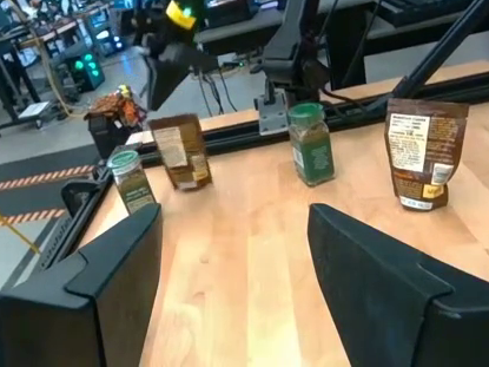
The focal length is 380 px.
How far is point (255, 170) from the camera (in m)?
0.608
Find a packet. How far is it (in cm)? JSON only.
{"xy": [425, 124], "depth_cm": 40.5}
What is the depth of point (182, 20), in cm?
47.8
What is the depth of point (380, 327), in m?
0.073
